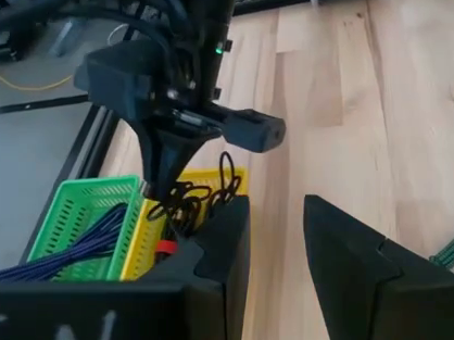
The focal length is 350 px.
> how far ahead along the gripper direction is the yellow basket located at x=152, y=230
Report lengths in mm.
223
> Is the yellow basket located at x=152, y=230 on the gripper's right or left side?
left
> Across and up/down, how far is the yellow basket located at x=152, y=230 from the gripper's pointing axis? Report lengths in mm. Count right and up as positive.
(-111, -149)
